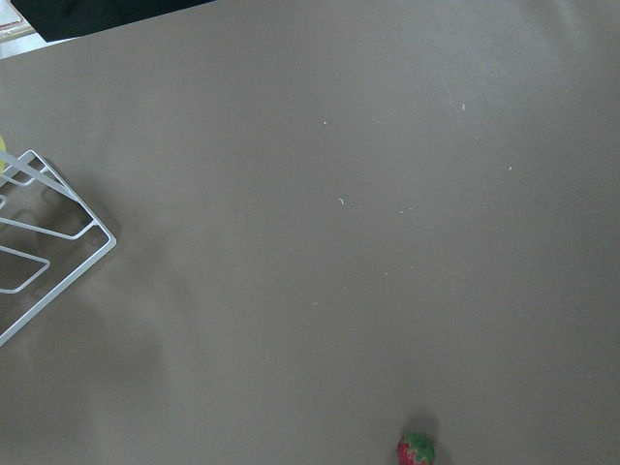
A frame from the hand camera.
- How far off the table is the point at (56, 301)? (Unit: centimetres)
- around 0.0 cm
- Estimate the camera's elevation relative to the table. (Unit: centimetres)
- around 43.3 cm
